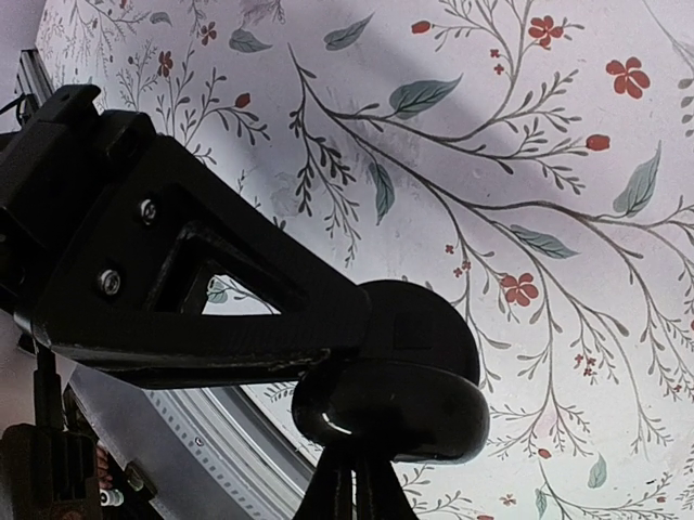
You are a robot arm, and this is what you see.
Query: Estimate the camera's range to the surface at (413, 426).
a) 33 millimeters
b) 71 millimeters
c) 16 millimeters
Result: b
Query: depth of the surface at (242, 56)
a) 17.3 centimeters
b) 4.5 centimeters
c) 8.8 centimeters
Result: a
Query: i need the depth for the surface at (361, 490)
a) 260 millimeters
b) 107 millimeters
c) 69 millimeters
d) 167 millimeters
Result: c
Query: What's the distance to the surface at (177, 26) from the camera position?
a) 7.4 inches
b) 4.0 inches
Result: a
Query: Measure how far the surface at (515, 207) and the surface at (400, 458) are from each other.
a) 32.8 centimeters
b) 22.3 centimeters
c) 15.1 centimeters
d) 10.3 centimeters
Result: d
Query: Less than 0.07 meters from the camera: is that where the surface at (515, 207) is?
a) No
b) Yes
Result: a
